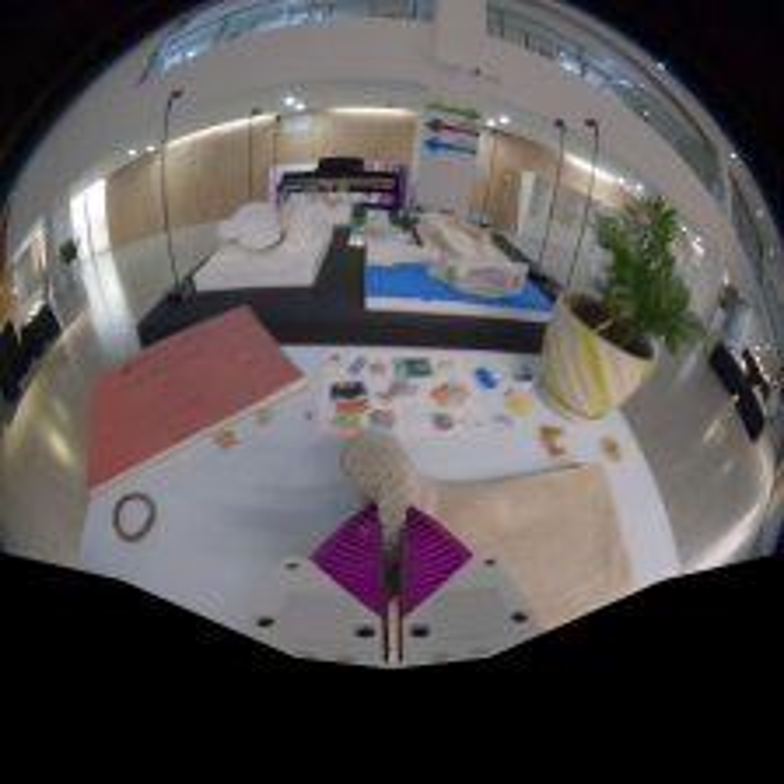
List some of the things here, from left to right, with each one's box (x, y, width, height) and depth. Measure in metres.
- red book: [88, 308, 220, 189]; 0.375 m
- black floor lamp: [161, 91, 31, 210]; 0.614 m
- white pillow: [217, 217, 25, 25]; 0.645 m
- white pillow: [238, 224, 42, 28]; 0.667 m
- sticker sheet: [318, 350, 172, 84]; 0.416 m
- beige cloth: [343, 430, 291, 200]; 0.252 m
- potted green plant: [350, 203, 18, 25]; 0.969 m
- blue mattress: [364, 262, 189, 50]; 0.670 m
- potted green plant: [539, 192, 165, 228]; 0.311 m

